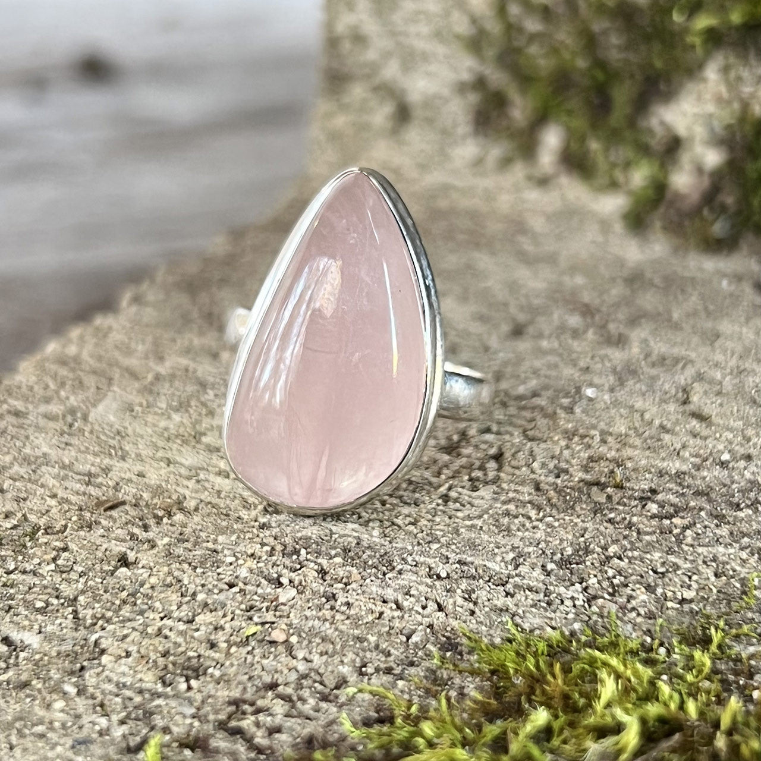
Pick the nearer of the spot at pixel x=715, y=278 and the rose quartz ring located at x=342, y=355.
Pretty sure it's the rose quartz ring located at x=342, y=355.

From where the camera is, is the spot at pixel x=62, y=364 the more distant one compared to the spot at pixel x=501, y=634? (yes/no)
Yes

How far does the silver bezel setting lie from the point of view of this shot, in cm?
That's 8.9 centimetres.

